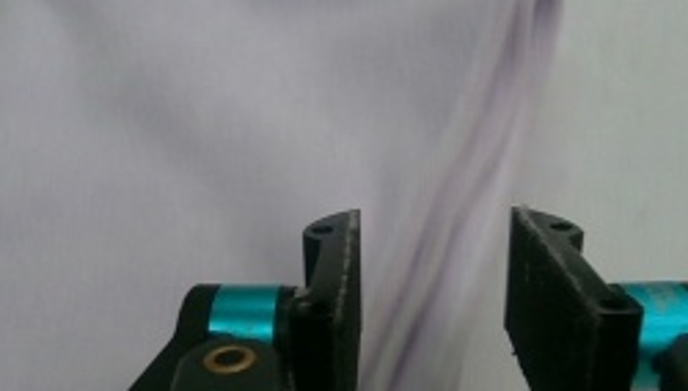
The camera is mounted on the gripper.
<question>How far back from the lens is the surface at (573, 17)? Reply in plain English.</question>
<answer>The estimated depth of the surface at (573, 17) from the camera is 0.219 meters.</answer>
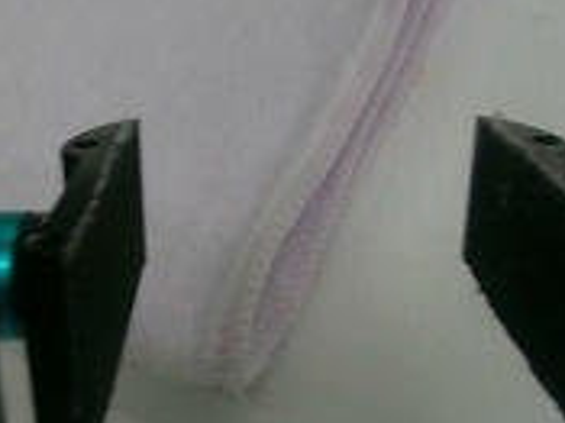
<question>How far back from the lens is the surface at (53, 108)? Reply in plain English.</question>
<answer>The estimated depth of the surface at (53, 108) from the camera is 0.195 meters.</answer>
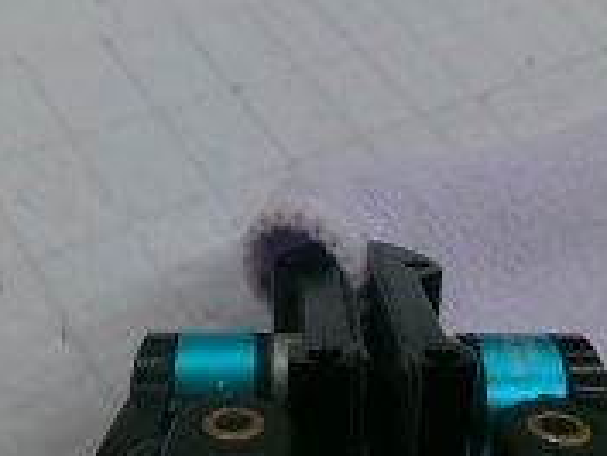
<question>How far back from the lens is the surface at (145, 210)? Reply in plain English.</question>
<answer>The estimated depth of the surface at (145, 210) from the camera is 0.143 meters.</answer>
